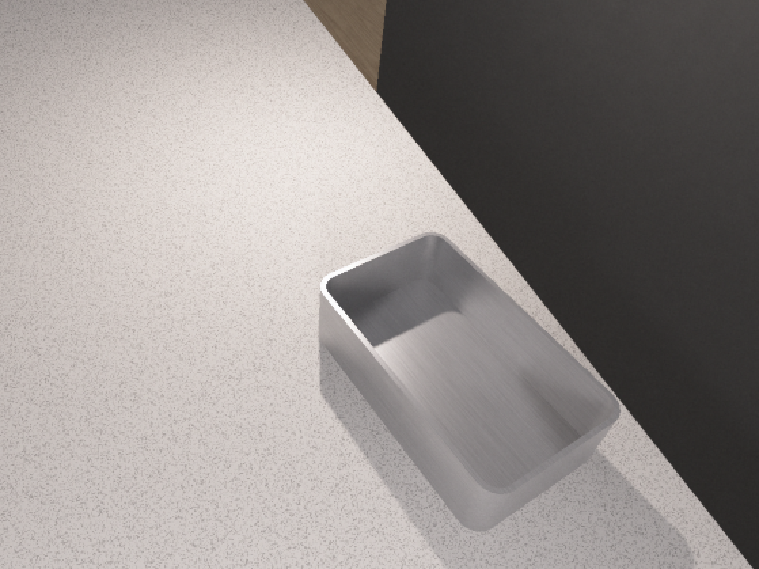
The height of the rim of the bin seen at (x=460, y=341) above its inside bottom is 8.4 centimetres.
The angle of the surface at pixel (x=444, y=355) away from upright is 90°.
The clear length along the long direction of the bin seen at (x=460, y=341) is 30.5 centimetres.
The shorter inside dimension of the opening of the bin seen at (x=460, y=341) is 17.5 centimetres.
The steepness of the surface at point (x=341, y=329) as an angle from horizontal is 89°.
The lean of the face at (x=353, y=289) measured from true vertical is 0°.
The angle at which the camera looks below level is 47°.
